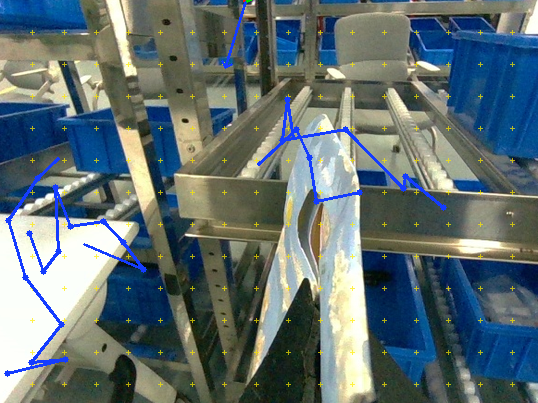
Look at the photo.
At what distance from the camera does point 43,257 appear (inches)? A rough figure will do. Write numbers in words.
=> Twenty-six inches
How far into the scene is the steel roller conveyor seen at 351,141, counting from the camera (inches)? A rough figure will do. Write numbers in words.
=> Thirty-one inches
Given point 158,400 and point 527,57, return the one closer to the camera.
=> Point 527,57
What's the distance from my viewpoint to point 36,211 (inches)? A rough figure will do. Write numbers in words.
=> Thirty-seven inches
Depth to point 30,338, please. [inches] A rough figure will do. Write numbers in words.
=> Twenty inches
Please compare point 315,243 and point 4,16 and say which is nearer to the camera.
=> Point 315,243
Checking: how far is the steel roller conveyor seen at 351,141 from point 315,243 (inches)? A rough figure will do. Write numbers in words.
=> Twenty-eight inches
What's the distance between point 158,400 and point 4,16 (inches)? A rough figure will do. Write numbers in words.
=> Thirty-six inches
